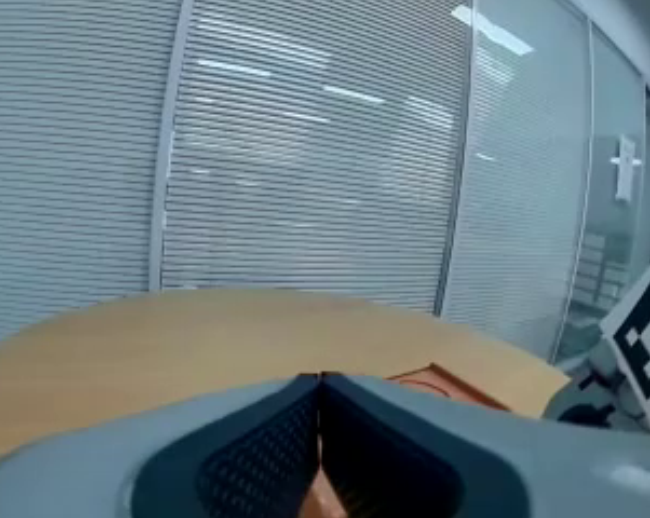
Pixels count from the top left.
<question>Between the box @ (450, 387) and the spot at pixel (217, 303), what's the distance in cm?</question>
<answer>Roughly 57.6 cm.</answer>
<question>Depth of the box @ (450, 387) from the viewer in cm?</question>
<answer>About 39.4 cm from the camera.</answer>
<question>How far from the camera would you say the spot at pixel (29, 214) is in cm?</question>
<answer>Somewhere near 76.8 cm.</answer>
<question>Is it the case that the spot at pixel (584, 273) lies farther from the camera than the spot at pixel (217, 303)?</question>
<answer>yes</answer>
